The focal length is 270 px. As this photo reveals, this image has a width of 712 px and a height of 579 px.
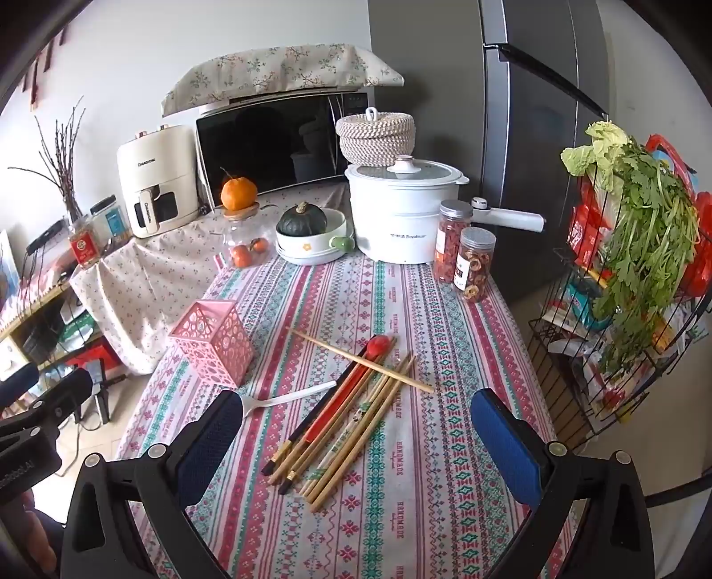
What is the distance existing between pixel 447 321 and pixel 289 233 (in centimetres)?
34.3

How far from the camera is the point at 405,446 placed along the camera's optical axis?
0.896 feet

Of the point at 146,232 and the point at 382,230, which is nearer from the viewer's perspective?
the point at 382,230

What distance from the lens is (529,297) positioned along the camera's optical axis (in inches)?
34.55

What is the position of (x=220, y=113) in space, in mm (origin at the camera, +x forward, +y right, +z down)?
(445, -315, -457)

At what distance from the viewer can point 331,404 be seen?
1.040 feet

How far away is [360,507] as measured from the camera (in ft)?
0.731

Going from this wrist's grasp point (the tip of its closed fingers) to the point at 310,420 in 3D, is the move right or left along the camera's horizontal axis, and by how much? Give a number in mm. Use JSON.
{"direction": "left", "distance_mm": 57}

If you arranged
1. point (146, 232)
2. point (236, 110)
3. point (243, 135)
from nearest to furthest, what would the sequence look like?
1. point (236, 110)
2. point (243, 135)
3. point (146, 232)

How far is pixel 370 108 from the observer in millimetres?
478

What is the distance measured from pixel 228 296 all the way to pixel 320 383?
0.930ft

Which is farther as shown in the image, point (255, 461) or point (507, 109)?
point (507, 109)

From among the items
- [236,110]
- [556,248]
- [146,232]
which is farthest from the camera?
[146,232]

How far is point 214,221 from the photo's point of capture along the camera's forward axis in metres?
0.643

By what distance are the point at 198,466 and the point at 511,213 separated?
2.048 ft

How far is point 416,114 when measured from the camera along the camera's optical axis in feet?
2.160

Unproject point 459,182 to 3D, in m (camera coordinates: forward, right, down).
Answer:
(0.425, 0.179, -0.231)

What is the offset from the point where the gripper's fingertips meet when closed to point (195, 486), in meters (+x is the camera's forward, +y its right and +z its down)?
(-0.066, -0.053, 0.019)

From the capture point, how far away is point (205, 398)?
33.0 centimetres

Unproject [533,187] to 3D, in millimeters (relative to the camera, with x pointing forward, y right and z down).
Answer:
(577, 477, -341)

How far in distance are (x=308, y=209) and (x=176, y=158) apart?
417mm

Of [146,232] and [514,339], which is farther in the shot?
[146,232]

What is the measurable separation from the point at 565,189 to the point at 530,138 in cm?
32.8

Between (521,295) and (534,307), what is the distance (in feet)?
0.229

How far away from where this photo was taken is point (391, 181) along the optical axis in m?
0.416

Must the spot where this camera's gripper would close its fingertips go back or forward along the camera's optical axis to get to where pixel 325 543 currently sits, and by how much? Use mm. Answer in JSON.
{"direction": "forward", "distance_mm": 63}

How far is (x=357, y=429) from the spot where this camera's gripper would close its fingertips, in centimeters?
18.7
